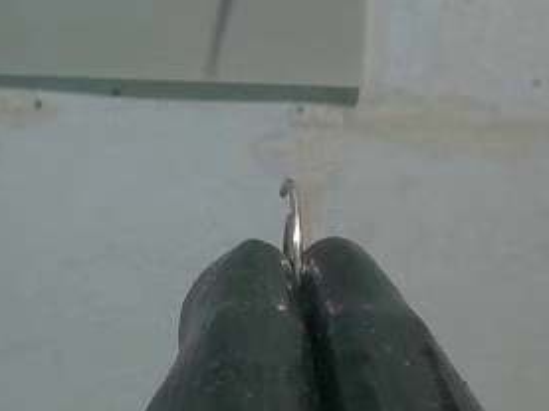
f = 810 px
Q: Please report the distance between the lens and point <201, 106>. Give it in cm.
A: Approximately 49.4 centimeters.
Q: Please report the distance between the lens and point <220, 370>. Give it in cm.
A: The depth is 6.8 centimeters.
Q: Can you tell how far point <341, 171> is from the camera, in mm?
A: It's 497 millimeters away.
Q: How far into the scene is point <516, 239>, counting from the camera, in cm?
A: Close to 49.7 centimeters.
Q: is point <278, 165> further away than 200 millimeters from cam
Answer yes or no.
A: yes
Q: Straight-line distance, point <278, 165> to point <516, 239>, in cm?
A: Somewhere around 14.9 centimeters.
